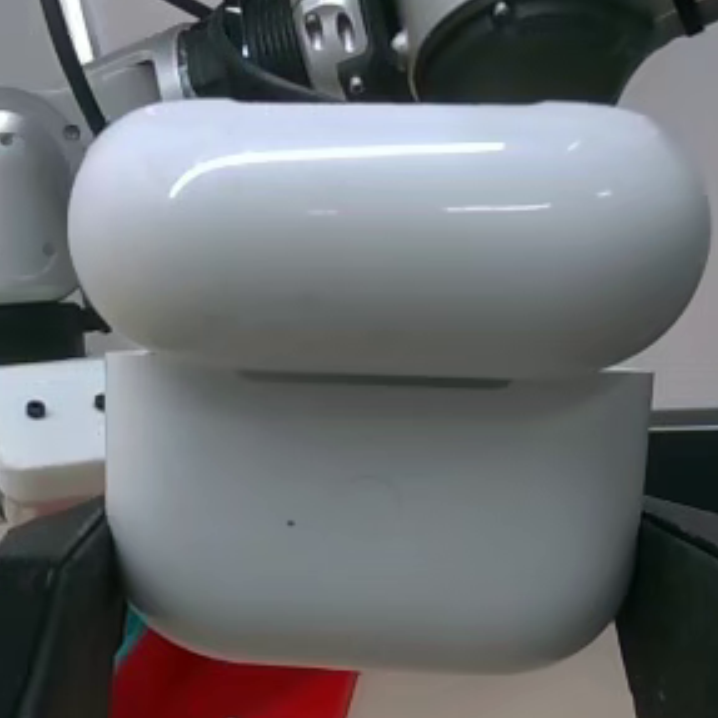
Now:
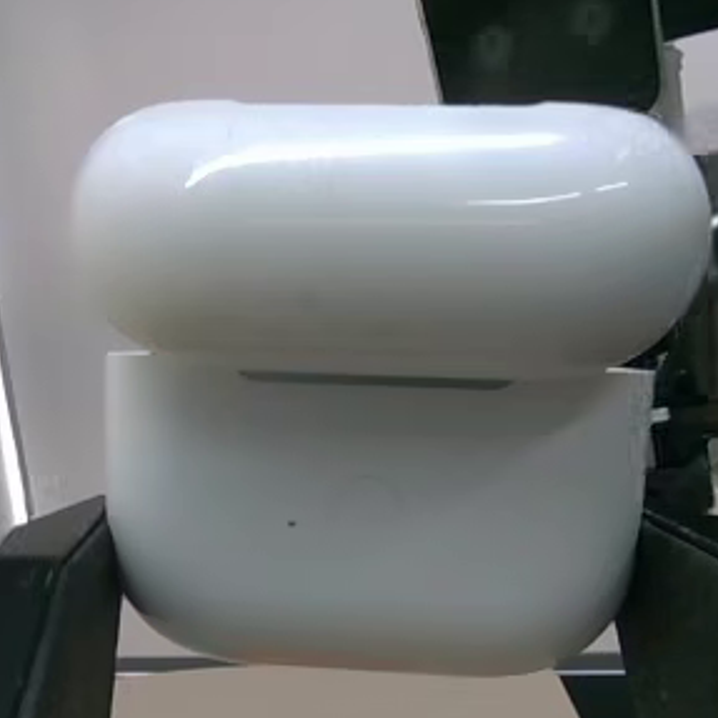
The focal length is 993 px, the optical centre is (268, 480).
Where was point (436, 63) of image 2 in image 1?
out of view
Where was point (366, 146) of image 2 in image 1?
moved
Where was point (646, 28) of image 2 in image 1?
out of view
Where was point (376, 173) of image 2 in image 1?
moved
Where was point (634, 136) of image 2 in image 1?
on the gripper
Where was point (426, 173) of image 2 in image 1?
moved
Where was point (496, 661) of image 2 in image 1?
on the gripper
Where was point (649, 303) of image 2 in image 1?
on the gripper
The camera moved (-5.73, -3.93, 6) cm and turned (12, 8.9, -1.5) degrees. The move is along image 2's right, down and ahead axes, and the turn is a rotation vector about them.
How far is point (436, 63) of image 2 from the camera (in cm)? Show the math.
Match in image 1: out of view, so can't triangulate
Estimated depth: about 18.4 cm
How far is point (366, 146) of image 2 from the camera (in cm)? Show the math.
Match in image 1: it moved, so can't triangulate
Estimated depth: about 7.2 cm
